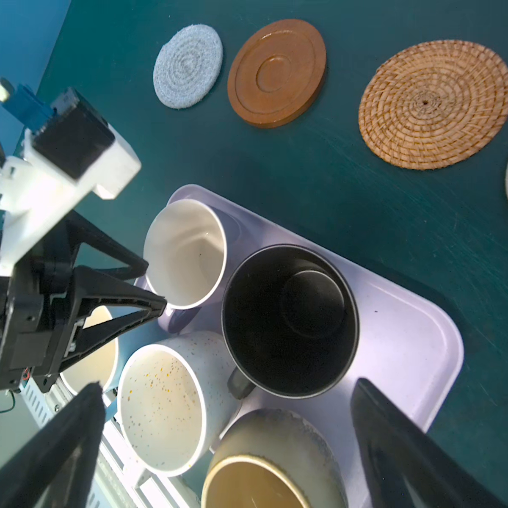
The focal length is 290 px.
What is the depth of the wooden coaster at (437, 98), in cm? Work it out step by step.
Physical size ≈ 10.7 cm
Opposite edges: (435, 41), (435, 168)
Size in the image = 168 − 41 = 127 px
Distance from the camera = focal length × physical size / size in the image = 290 × 10.7 / 127 = 24.4 cm
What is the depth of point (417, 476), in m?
0.063
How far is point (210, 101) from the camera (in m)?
0.357
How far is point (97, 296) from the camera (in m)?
0.169
